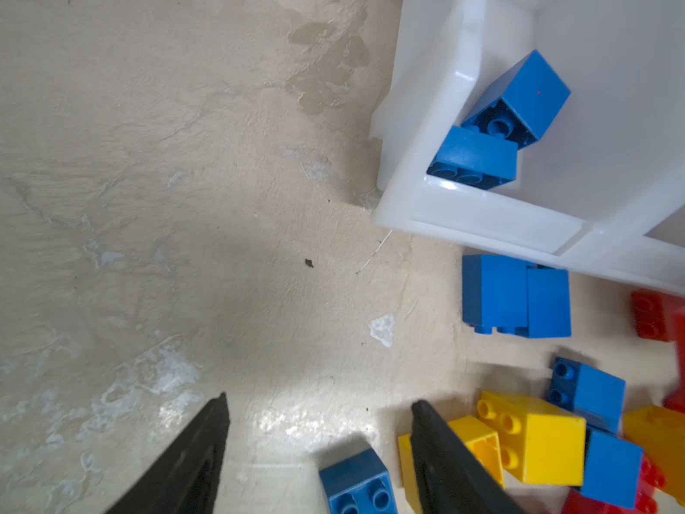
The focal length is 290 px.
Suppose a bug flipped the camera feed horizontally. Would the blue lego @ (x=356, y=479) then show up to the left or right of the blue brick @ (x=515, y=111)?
right

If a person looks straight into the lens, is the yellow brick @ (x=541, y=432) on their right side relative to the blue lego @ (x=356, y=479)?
no

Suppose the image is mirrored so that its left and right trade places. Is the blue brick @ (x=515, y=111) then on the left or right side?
left

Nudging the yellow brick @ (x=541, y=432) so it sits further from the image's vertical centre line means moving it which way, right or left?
right

